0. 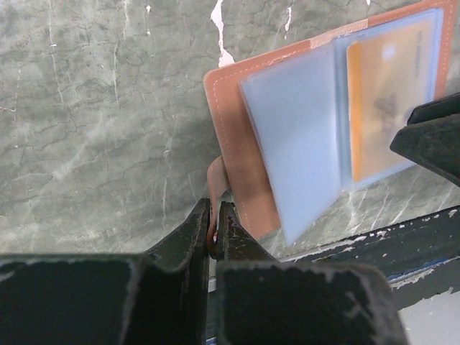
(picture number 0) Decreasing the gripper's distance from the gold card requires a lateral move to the right.
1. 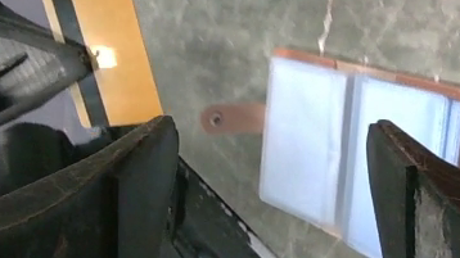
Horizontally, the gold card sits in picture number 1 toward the left.
